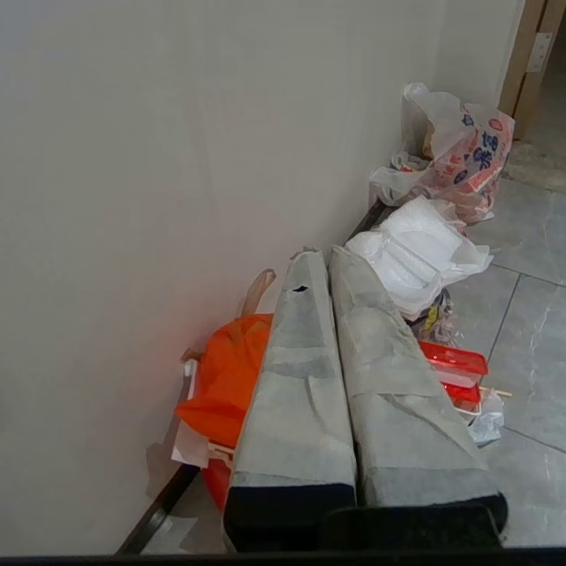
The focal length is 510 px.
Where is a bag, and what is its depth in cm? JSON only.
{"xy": [471, 128], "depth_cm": 116.5}
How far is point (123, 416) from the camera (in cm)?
63.8
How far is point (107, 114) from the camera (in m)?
0.459
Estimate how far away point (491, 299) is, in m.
1.099
